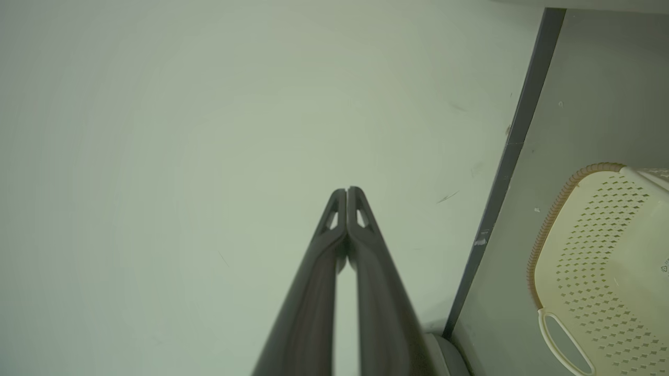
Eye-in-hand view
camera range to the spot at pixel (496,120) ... 55.2 cm
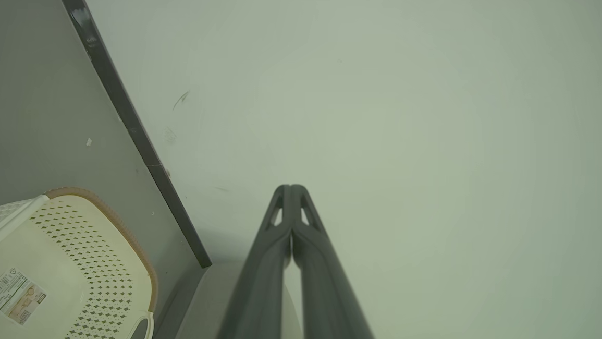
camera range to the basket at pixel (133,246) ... 42.1 cm
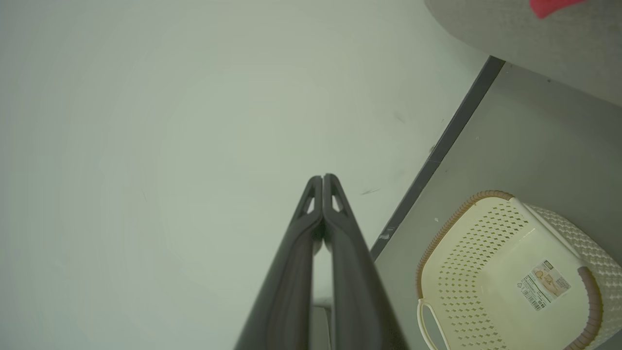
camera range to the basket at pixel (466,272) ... 48.8 cm
